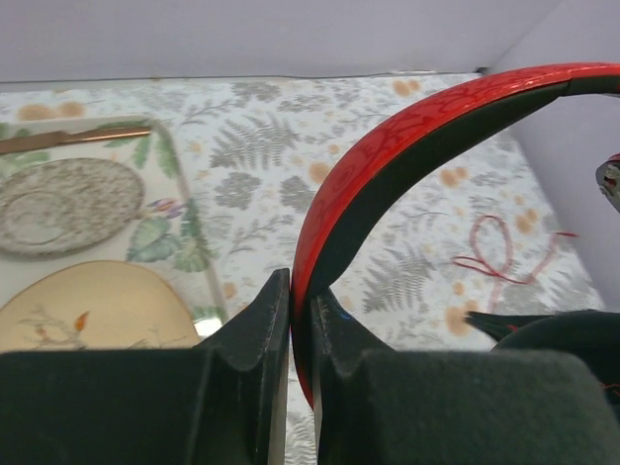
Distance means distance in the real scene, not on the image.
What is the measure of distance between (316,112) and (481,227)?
0.361m

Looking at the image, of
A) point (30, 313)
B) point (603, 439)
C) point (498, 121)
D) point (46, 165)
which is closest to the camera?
point (603, 439)

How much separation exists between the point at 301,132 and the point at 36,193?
0.375 m

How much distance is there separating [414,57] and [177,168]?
1.740 ft

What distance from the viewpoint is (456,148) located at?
0.358 ft

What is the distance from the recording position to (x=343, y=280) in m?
0.559

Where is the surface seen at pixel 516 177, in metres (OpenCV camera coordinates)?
(0.428, -0.113, 0.805)

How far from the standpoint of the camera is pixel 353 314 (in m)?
0.545

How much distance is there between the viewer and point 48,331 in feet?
1.257

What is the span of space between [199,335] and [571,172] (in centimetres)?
79.9

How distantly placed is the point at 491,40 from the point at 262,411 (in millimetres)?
945

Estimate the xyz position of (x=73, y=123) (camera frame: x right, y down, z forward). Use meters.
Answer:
(-0.297, -0.137, 0.478)

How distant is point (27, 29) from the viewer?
0.444 metres

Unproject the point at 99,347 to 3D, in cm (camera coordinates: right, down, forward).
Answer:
(-22.0, 12.0, 39.8)

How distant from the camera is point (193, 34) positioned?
0.534 metres

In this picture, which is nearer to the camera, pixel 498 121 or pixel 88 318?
pixel 498 121

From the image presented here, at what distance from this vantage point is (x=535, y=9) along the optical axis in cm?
76.8

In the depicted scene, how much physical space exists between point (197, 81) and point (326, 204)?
1.816 ft

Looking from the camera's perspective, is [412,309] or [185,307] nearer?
[185,307]

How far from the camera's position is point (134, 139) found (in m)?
0.510

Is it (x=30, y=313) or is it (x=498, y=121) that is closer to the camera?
(x=498, y=121)

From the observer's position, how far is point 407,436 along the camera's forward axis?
0.098ft

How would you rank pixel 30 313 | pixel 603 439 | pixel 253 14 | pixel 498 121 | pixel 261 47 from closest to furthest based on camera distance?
pixel 603 439 < pixel 498 121 < pixel 30 313 < pixel 253 14 < pixel 261 47
